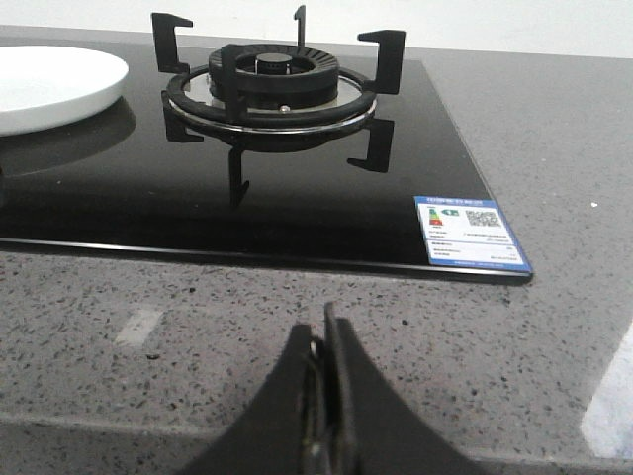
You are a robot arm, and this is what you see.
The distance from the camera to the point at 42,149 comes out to 31 centimetres.
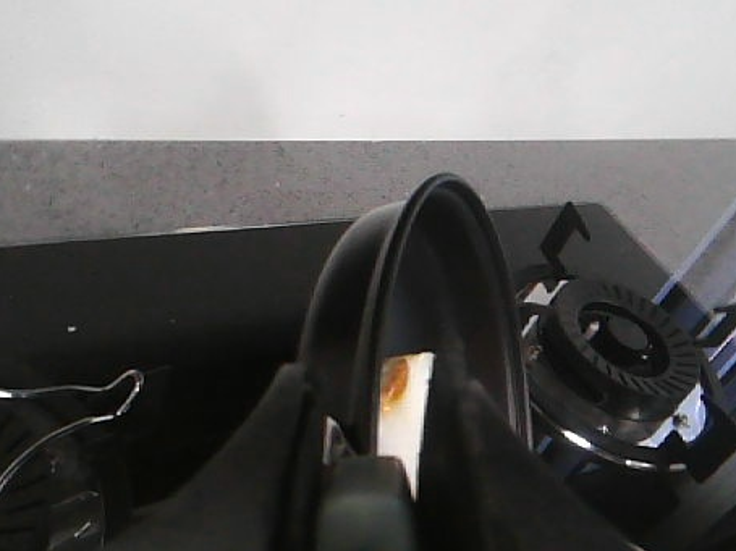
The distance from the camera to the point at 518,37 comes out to 69 centimetres.
